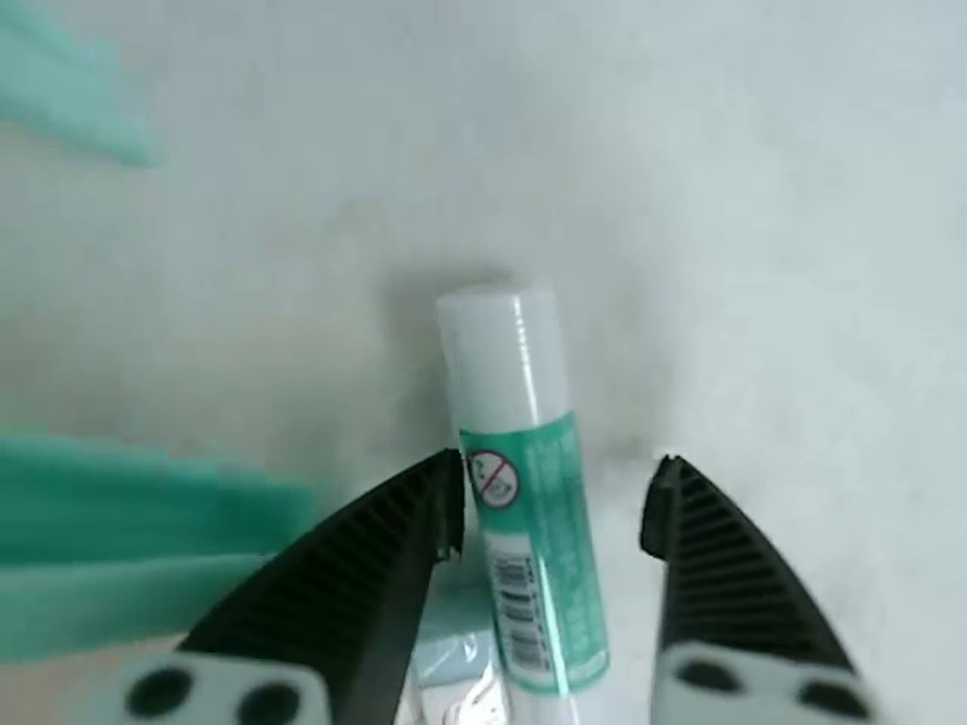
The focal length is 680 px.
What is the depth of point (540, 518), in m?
0.136
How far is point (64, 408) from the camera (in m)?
0.151
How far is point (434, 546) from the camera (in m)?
0.126
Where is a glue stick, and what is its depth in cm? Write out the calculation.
Position in the image: (499, 331)
Edge pixels: (479, 514), (583, 497)
Apparent size = sqrt((583 - 479)^2 + (514 - 497)^2) = 105 px
Physical size ≈ 2.2 cm
Distance = focal length * physical size / apparent size = 680 * 2.2 / 105 = 14.2 cm
